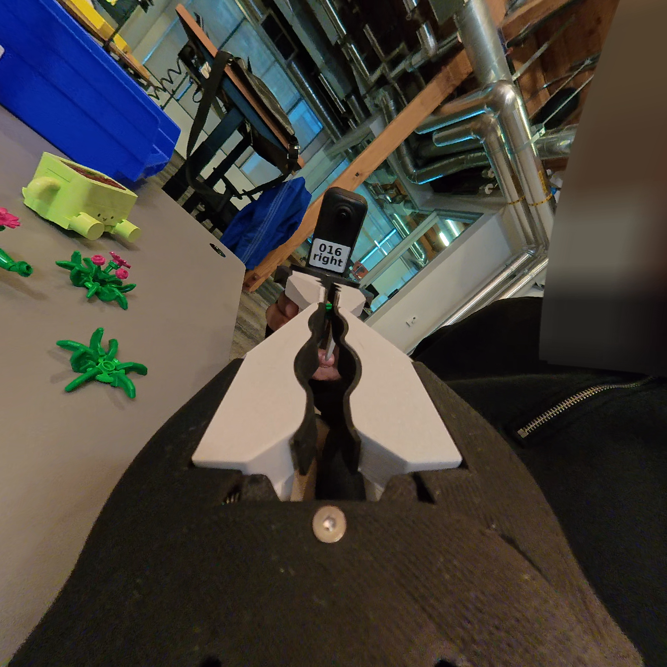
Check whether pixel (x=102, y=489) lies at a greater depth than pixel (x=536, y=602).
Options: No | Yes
Yes
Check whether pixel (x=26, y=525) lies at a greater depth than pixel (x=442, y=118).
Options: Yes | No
No
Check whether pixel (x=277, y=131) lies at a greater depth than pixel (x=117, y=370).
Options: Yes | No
Yes
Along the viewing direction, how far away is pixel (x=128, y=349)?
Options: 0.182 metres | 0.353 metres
0.182 metres
